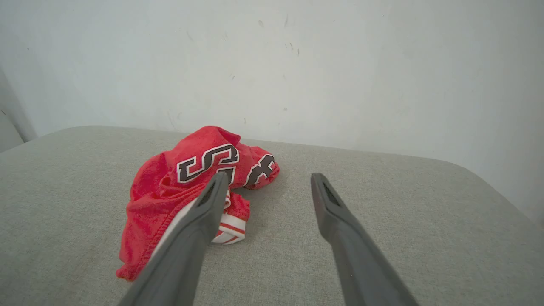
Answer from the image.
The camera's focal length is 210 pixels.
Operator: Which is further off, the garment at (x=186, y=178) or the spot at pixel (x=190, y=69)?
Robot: The spot at pixel (x=190, y=69).
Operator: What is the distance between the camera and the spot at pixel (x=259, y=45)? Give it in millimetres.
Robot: Around 540 mm.
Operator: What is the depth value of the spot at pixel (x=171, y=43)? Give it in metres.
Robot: Around 0.581 m.
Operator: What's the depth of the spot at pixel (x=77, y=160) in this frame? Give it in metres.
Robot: Around 0.381 m.
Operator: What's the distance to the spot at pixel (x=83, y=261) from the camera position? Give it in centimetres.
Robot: Around 21.6 cm.
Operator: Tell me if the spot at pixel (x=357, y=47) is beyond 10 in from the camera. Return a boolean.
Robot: True
